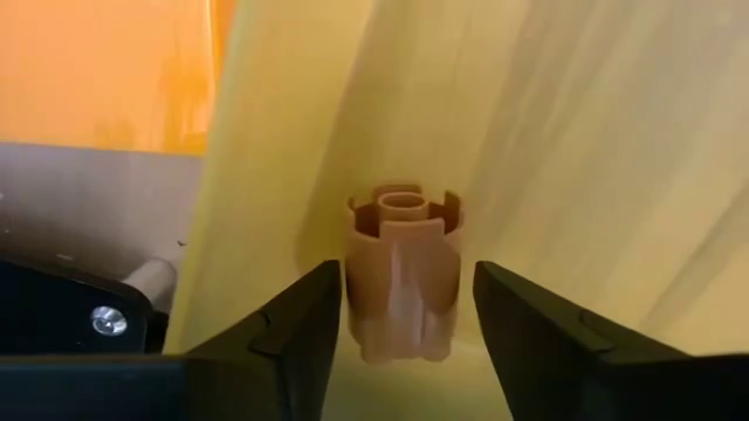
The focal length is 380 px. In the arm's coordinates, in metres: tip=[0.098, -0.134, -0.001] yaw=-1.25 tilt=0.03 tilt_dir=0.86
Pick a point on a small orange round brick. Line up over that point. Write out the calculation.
Small orange round brick: pixel (404, 275)
Going straight down, the gripper lands at: (411, 280)
Gap right in the picture ≈ -0.003 m
Gap up in the picture ≈ 0.009 m
Picture right, in the arm's axes = (cos(yaw), sin(yaw)) = (cos(-1.25), sin(-1.25)) = (0.315, -0.949)
Picture up, in the arm's axes = (-sin(yaw), cos(yaw)) = (0.949, 0.315)
Move = gap right · picture right + gap up · picture up = -0.003 · (0.315, -0.949) + 0.009 · (0.949, 0.315) = (0.008, 0.006) m
Target = tip + move = (0.098, -0.134) + (0.008, 0.006) = (0.106, -0.128) m
Distance to move = √(0.008² + 0.006²) = 0.010 m
Already lined up (within 0.02 m)? 0.010 < 0.02, so yes
